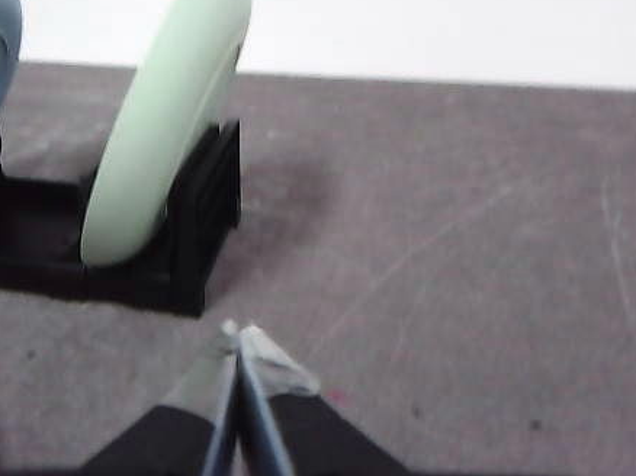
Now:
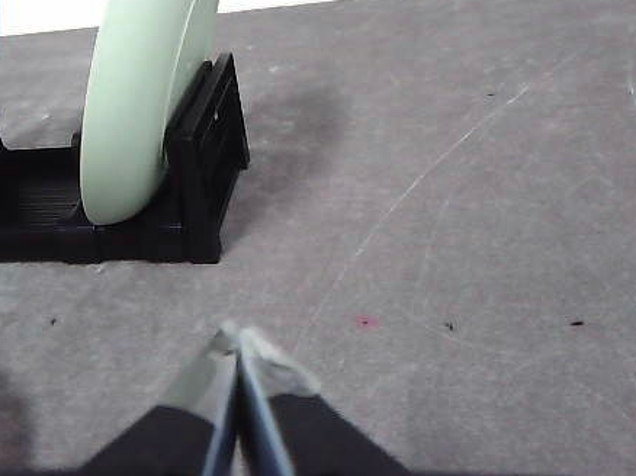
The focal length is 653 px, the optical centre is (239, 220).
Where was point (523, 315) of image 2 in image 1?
[485, 411]
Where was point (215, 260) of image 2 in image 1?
[197, 315]
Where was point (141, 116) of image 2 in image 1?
[151, 172]
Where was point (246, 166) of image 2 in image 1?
[236, 225]
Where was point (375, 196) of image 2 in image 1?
[357, 274]
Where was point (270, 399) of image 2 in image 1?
on the gripper
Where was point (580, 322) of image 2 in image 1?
[537, 425]
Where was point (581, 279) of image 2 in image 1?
[542, 383]
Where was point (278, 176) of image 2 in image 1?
[266, 240]
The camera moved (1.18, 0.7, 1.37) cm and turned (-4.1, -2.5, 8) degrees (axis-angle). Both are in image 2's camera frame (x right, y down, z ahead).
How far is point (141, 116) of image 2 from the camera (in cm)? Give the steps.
In image 1: (151, 172)
Lens distortion: small
Without the rotation = (151, 172) rotated by (4.1, 2.5, -8) degrees = (170, 136)
Shift in x = 170 - 141 = 29 px
Pixels from centre = 170 - 239 = -69 px
Depth = (focal length * move right - pixels from centre * move ahead) / shift = (653 * 1.18 - (-69) * 1.37) / 29 = (770.54 - (-94.53)) / 29 = 865.07 / 29 = 29.8 cm
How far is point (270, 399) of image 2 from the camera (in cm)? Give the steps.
In image 1: it moves with the camera, so can't triangulate
Estimated depth: about 9.7 cm
